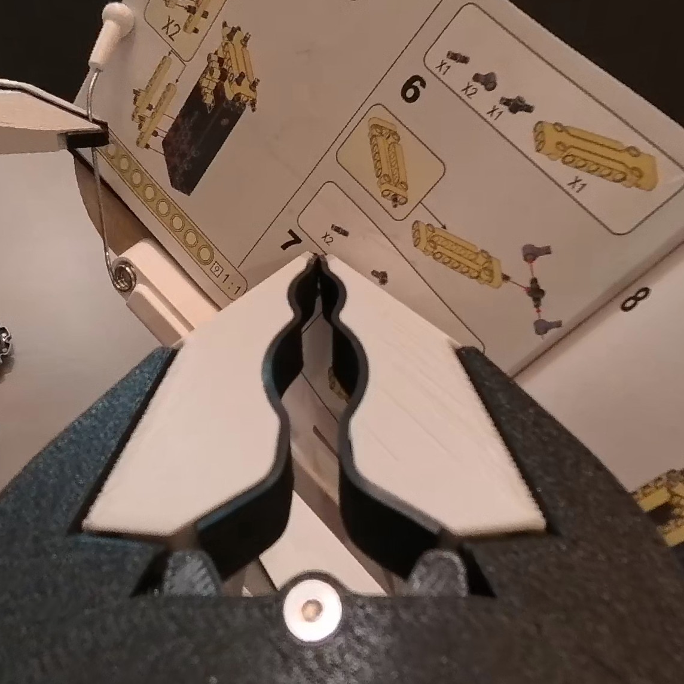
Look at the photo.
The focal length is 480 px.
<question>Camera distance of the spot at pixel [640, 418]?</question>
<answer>Roughly 11.2 cm.</answer>
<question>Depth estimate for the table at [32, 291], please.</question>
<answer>Somewhere near 29.7 cm.</answer>
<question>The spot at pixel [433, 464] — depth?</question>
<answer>It's about 7.5 cm away.</answer>
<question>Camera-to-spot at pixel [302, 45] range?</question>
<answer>Estimated at 13.1 cm.</answer>
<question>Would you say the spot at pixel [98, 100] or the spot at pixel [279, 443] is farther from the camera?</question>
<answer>The spot at pixel [98, 100] is further.</answer>
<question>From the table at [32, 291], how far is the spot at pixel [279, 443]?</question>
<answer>Straight line: 29.3 cm.</answer>
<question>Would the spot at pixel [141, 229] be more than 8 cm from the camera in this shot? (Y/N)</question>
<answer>Y</answer>
